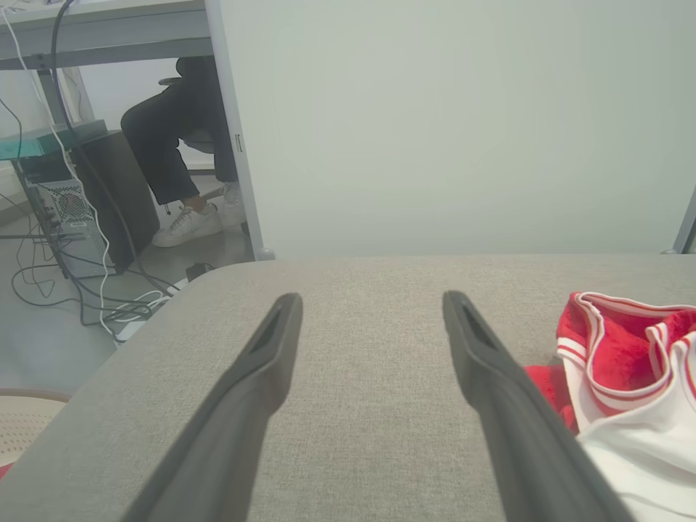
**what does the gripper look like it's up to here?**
It's probably about to handle the crumpled garment, but the open jaws aren't holding anything yet.

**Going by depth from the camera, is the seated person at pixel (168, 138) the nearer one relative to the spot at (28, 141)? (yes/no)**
no

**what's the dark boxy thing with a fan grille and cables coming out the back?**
a desktop computer tower

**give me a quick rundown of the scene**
Two grey gripper fingers are open over a beige-grey fabric-like surface, with a crumpled red and white garment on the right. A plain pale panel stands behind it. On the left, someone in dark trousers and white shoes is sitting by a desk, near a computer tower and a tangle of cables on the floor.

